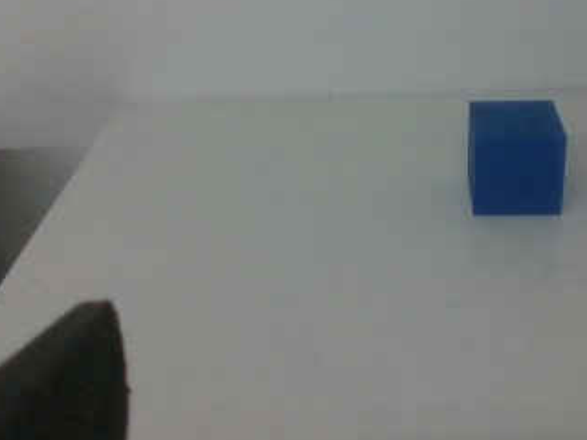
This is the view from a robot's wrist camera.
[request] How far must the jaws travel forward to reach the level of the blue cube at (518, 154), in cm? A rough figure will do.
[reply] Along the gripper's pointing direction, the blue cube at (518, 154) lies ahead of the fingertips by 33 cm.
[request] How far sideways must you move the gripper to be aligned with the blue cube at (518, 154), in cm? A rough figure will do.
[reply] The TCP must translate sideways to align with the blue cube at (518, 154), by 9 cm to the right.
